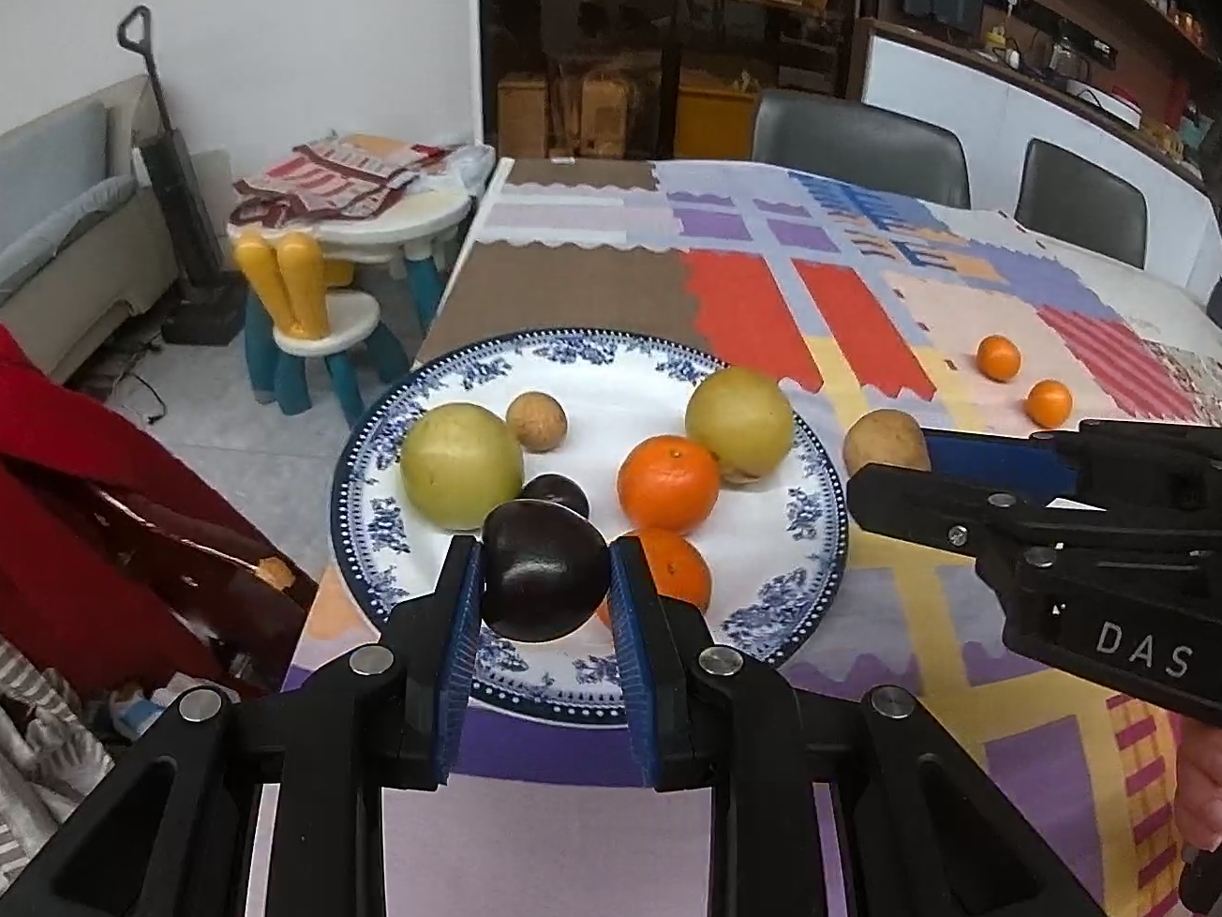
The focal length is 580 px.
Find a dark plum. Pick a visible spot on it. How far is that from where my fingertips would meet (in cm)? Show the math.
Where the fingertips would meet: pixel (543, 557), depth ~ 13.1 cm
Dark plum: pixel (543, 572), depth ~ 10.7 cm
Ahead = object depth - fingertip depth = 10.7 - 13.1 = -2.4 cm
Right of the fingertips ~ 0.0 cm
Down from the fingertips ~ -0.3 cm
Straight-line distance = sqrt(ahead**2 + right**2 + down**2) = sqrt((-2.4)**2 + 0.0**2 + (-0.3)**2) = 2.4 cm
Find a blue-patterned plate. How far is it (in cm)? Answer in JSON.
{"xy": [819, 511], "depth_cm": 22.1}
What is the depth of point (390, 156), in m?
1.347
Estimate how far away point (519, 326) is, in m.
0.352
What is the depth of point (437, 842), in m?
0.137
